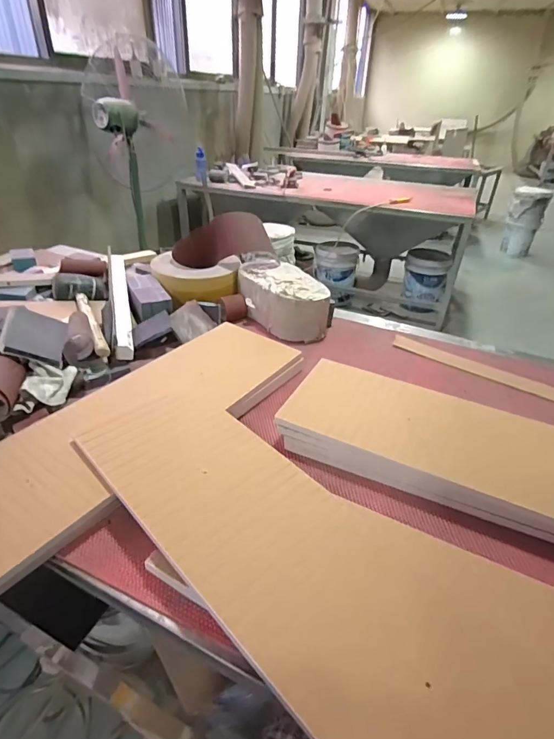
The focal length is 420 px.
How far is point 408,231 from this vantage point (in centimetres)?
239.1

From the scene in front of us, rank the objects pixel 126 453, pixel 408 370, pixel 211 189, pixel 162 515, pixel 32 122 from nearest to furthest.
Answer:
1. pixel 162 515
2. pixel 126 453
3. pixel 408 370
4. pixel 32 122
5. pixel 211 189

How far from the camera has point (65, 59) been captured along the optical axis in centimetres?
197.5

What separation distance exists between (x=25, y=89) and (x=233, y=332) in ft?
5.291

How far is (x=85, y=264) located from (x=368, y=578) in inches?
38.98

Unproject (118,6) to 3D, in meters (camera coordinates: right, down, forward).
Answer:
(-0.774, -1.774, 2.074)

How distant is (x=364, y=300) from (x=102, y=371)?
6.943 ft

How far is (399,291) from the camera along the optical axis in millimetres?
2706

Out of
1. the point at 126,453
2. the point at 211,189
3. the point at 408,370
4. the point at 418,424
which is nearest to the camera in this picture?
the point at 126,453

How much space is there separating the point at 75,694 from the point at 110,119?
202.3 centimetres

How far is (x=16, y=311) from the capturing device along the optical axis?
82.2cm

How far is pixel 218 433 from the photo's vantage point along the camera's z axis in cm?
67.0

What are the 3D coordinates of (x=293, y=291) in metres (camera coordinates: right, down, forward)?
(0.038, -0.183, 0.999)

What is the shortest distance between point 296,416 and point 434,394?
0.252m

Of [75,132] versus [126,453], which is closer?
[126,453]

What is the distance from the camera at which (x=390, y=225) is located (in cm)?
238.2

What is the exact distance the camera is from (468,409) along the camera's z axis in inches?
27.83

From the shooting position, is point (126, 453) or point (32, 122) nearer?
point (126, 453)

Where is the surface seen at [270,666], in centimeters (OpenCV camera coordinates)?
(-0.7, 29.2, 40.2)

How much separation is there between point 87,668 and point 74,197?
2.019 metres

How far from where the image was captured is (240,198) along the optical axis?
2514mm

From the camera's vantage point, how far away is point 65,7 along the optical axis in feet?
6.176
